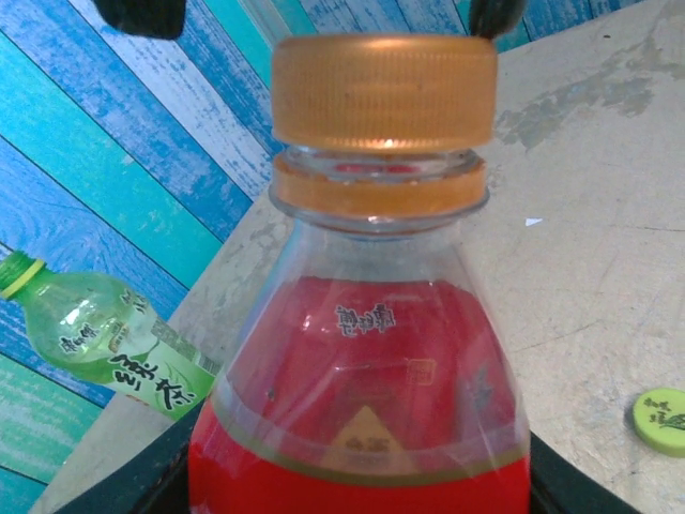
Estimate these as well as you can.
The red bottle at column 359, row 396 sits 4.3 cm from the gripper's fingertips.
